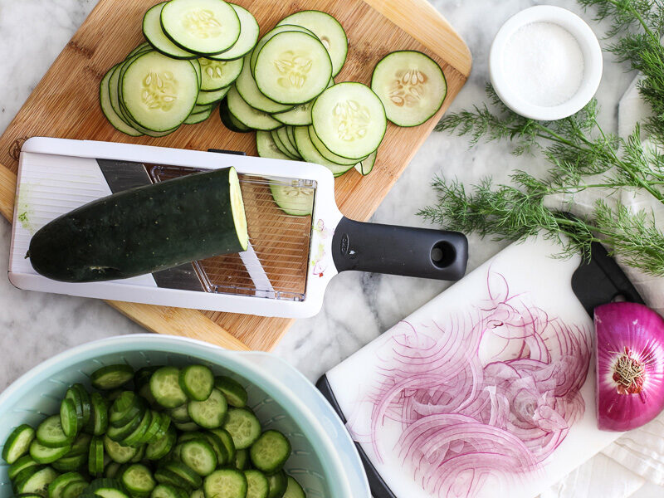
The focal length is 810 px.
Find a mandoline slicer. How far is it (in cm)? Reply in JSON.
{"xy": [222, 280], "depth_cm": 52.6}
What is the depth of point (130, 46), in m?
0.544
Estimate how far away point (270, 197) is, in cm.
52.5
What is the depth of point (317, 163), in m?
0.528
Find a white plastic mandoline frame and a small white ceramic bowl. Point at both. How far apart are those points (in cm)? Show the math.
White plastic mandoline frame: at (84, 184), depth ~ 51.7 cm
Small white ceramic bowl: at (586, 50), depth ~ 52.9 cm
Offset across the image ~ 33.8 cm
Depth offset = 52.9 - 51.7 = 1.2 cm
Distance = sqrt(offset across the image**2 + depth offset**2) = sqrt(33.8**2 + 1.2**2) = 33.8 cm
